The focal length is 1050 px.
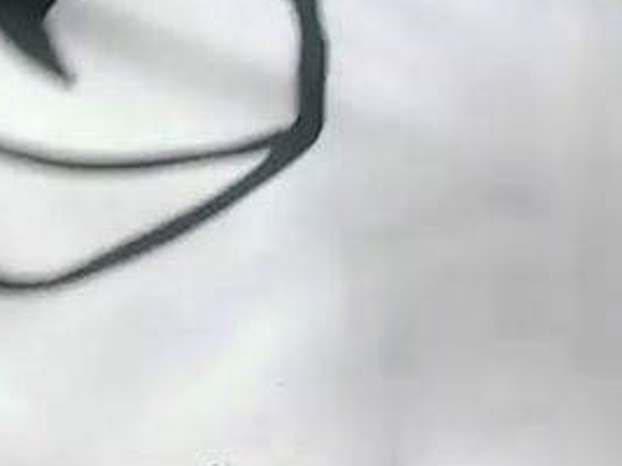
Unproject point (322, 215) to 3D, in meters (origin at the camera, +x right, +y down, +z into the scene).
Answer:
(0.002, -0.003, 0.166)

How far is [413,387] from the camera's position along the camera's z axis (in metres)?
0.17

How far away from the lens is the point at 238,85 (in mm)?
166

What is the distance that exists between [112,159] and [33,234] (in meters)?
0.02

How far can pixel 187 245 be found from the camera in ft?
0.54

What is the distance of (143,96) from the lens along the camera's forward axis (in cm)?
16.6

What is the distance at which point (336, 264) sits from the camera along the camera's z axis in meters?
0.17

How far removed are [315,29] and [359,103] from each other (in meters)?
0.01

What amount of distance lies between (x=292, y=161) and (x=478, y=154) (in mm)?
29

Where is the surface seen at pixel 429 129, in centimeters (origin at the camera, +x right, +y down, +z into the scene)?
(1.9, -1.6, 16.6)

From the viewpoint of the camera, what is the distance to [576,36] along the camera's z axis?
0.17 metres

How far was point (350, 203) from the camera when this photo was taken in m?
0.17

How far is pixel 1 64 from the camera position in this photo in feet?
0.54

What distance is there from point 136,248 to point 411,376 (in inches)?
1.90

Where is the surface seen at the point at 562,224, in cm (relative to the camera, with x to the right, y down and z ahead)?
(4.0, -0.1, 16.7)

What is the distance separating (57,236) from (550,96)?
0.08 metres

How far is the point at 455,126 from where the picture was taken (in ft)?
0.54
